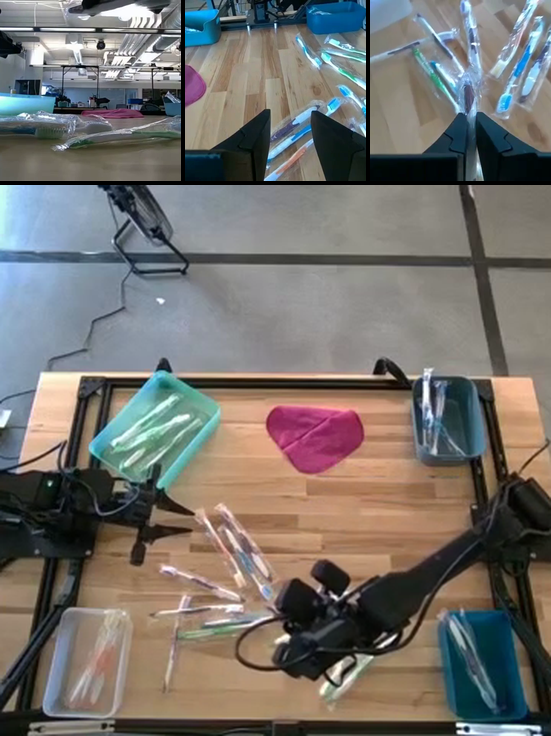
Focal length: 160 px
is the spot at pixel (459, 79) nearer to camera compared to the spot at pixel (451, 8)
=> Yep.
The spot at pixel (440, 64) — depth?
=> Depth: 28.6cm.
How far away from the viewer does the spot at pixel (546, 161) sit?
=> Around 3.5cm.
